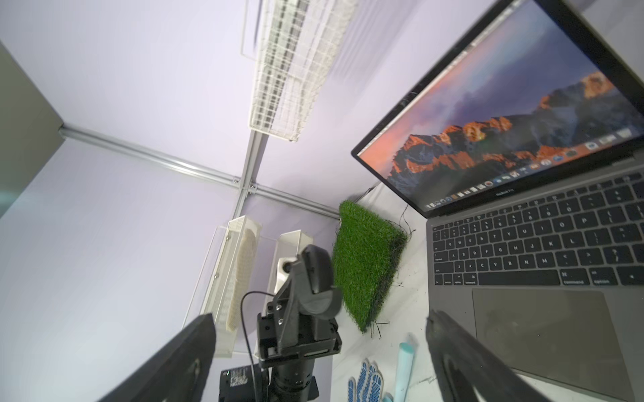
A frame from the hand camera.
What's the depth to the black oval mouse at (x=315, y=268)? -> about 8.1 inches
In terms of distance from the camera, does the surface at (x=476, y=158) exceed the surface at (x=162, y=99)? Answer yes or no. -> no
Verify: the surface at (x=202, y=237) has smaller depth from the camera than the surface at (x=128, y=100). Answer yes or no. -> no
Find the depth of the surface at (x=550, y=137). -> about 10.1 inches
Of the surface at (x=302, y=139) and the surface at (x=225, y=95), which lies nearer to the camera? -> the surface at (x=225, y=95)
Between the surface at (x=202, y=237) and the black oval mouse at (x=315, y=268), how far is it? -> about 25.5 inches
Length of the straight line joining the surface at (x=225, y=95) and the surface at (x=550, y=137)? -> about 22.9 inches
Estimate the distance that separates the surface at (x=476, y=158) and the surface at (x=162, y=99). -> about 27.0 inches
